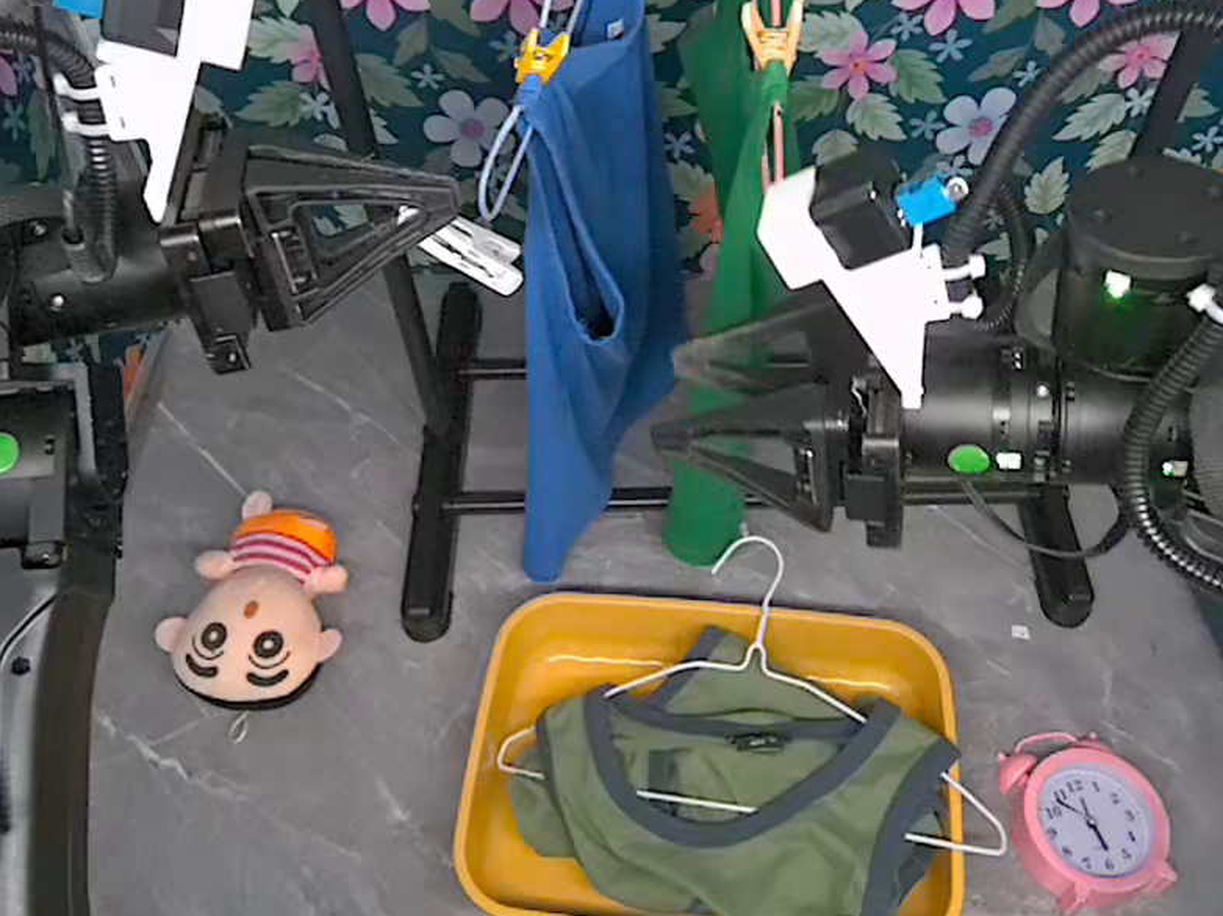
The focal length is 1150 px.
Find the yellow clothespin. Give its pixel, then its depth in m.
(538, 57), 0.588 m
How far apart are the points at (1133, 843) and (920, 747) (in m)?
0.176
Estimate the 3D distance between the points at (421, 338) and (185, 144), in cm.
51.8
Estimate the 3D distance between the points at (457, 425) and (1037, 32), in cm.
64.5
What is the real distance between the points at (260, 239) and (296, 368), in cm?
75.4
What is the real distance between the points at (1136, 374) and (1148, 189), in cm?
6.2
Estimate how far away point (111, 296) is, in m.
0.428
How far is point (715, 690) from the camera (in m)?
0.877
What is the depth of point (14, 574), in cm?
40.9
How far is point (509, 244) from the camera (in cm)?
49.0
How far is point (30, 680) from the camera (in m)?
0.404
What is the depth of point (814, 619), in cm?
89.6
